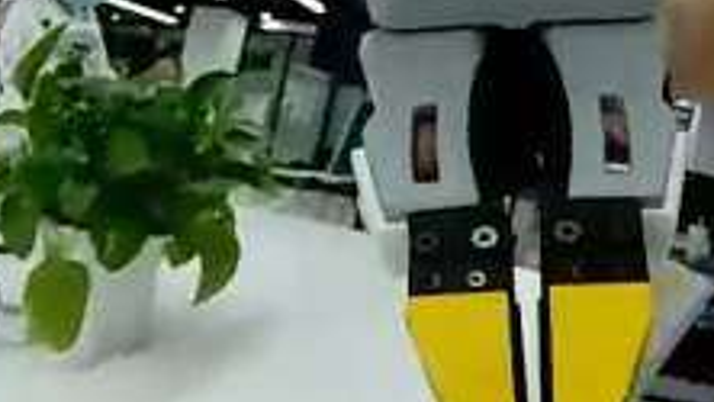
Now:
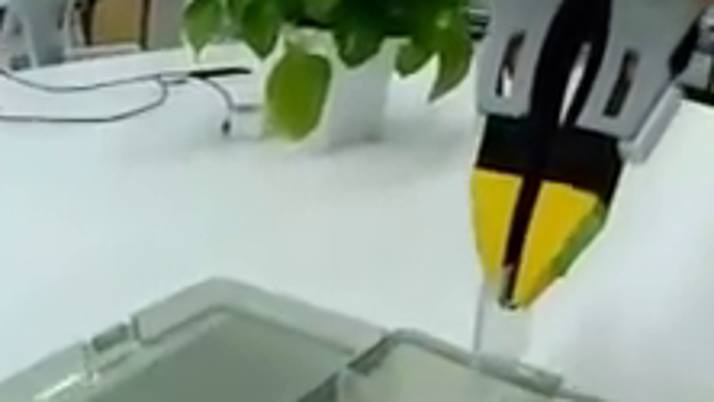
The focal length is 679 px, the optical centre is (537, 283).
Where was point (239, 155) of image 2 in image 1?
[5, 365]
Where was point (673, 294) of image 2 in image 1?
out of view
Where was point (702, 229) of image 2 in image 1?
out of view
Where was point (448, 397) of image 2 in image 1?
out of view
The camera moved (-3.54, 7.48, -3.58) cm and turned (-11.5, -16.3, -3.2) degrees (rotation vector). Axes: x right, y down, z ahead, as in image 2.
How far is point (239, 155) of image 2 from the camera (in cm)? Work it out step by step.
Same point in image 1: (5, 365)
Lens distortion: too large to triangulate
Estimated depth ≈ 63.6 cm
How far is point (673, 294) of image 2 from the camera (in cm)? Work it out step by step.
Same point in image 1: out of view, so can't triangulate
Estimated depth ≈ 53.6 cm
